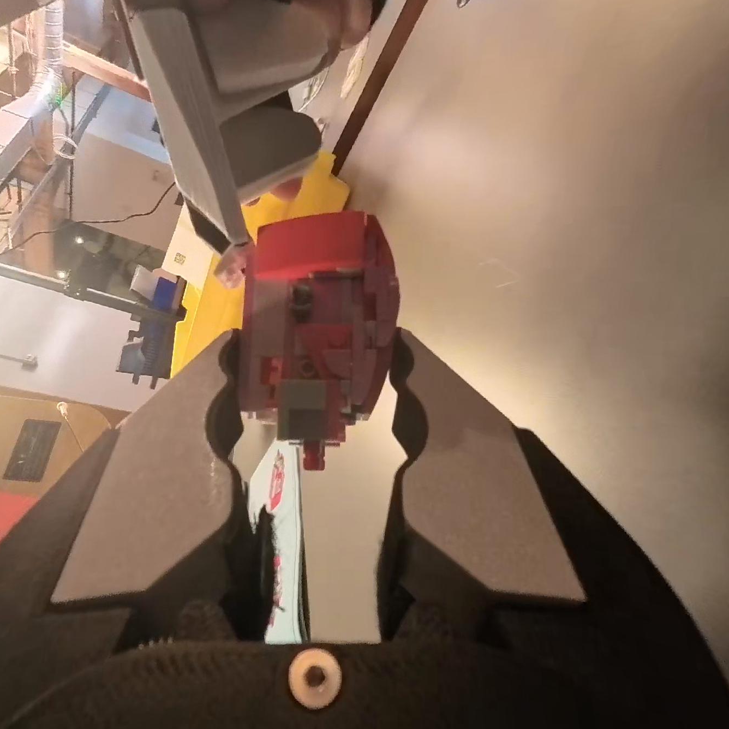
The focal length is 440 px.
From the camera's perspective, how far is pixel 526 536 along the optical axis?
2.87 inches

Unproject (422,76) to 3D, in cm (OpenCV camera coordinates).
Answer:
(4.1, -21.4, 34.1)

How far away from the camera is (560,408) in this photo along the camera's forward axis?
0.500ft

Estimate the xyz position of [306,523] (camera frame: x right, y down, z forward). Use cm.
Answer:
(-4.3, 11.3, 30.4)

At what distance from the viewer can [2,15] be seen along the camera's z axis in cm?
16.8

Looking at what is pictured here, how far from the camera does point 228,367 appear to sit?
0.372 ft

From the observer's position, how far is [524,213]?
0.20 m

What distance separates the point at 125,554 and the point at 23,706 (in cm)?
2.0

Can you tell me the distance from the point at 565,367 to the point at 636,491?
0.05 meters

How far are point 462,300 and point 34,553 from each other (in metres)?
0.19

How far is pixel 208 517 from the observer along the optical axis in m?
0.07

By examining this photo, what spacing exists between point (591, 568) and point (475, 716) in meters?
0.03

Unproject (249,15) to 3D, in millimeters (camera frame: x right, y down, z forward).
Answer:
(-36, -106, 135)

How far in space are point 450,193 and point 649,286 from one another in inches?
5.60

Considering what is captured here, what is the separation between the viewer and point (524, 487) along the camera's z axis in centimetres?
8.3

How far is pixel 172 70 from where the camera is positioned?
0.392 ft

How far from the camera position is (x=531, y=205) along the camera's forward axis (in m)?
0.19
